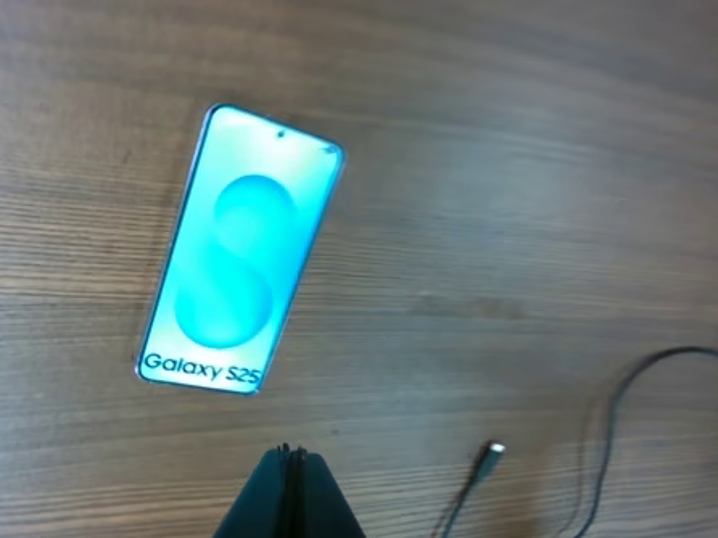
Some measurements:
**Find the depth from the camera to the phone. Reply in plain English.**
Around 0.249 metres.

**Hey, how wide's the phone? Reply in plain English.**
Approximately 0.068 metres.

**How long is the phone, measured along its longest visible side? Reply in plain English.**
0.143 metres or so.

